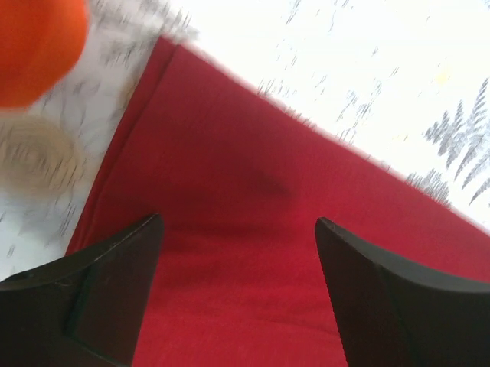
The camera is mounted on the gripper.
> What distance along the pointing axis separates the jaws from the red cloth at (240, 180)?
22 mm.
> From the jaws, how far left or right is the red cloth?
2 mm right.
